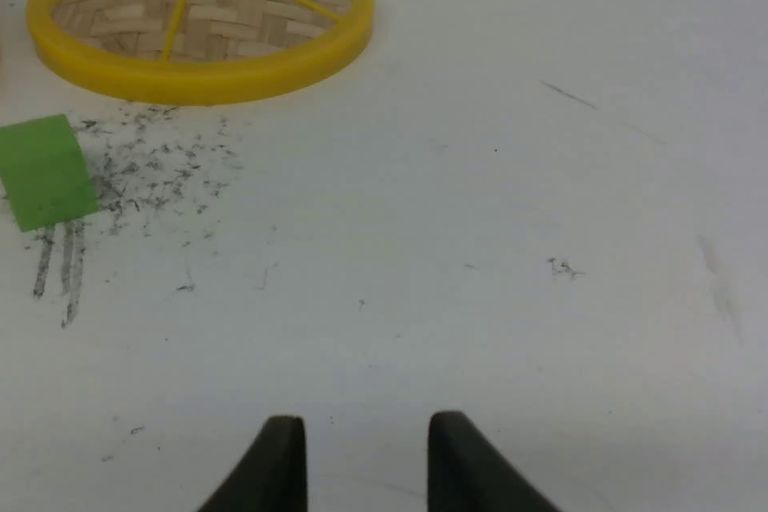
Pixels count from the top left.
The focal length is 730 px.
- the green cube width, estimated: 3.6 cm.
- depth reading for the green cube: 31.1 cm.
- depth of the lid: 41.8 cm.
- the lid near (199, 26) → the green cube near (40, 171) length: 15.3 cm.
